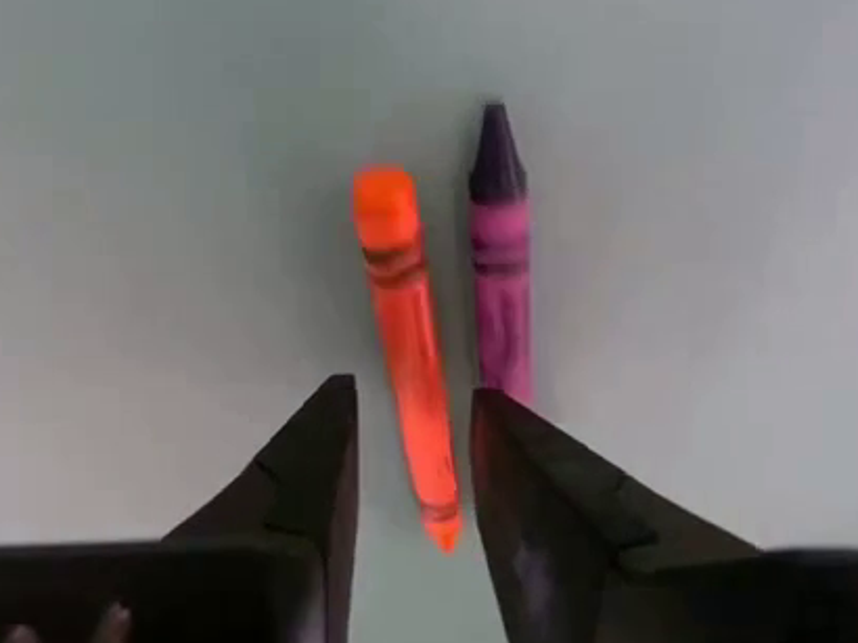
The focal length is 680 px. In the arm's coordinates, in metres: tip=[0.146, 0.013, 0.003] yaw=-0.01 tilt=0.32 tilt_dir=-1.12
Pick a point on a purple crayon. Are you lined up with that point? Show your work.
Purple crayon: pixel (499, 264)
Spot straight below the gripper: (420, 380)
Offset right in the image ≈ 0.013 m
Offset up in the image ≈ 0.020 m
Image right, in the arm's axes = (cos(yaw), sin(yaw)) = (cos(-0.01), sin(-0.01)) = (1.000, -0.010)
Image up, in the arm's axes = (-sin(yaw), cos(yaw)) = (0.010, 1.000)
Move = offset right * image right + offset up * image up = 0.013 * (1.000, -0.010) + 0.020 * (0.010, 1.000) = (0.013, 0.020) m
New position = tip + move = (0.146, 0.013) + (0.013, 0.020) = (0.159, 0.033) m
Length of the move = sqrt(0.013^2 + 0.020^2) = 0.024 m
Lined up (within 0.02 m)? 0.024 >= 0.02, so no
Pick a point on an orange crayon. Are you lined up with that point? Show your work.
Orange crayon: pixel (402, 319)
Spot straight below the gripper: (420, 380)
Offset right in the image ≈ -0.003 m
Offset up in the image ≈ 0.013 m
Image right, in the arm's axes = (cos(yaw), sin(yaw)) = (cos(-0.01), sin(-0.01)) = (1.000, -0.010)
Image up, in the arm's axes = (-sin(yaw), cos(yaw)) = (0.010, 1.000)
Move = offset right * image right + offset up * image up = -0.003 * (1.000, -0.010) + 0.013 * (0.010, 1.000) = (-0.003, 0.013) m
New position = tip + move = (0.146, 0.013) + (-0.003, 0.013) = (0.143, 0.026) m
Length of the move = sqrt((-0.003)^2 + 0.013^2) = 0.013 m
Lined up (within 0.02 m)? 0.013 < 0.02, so yes
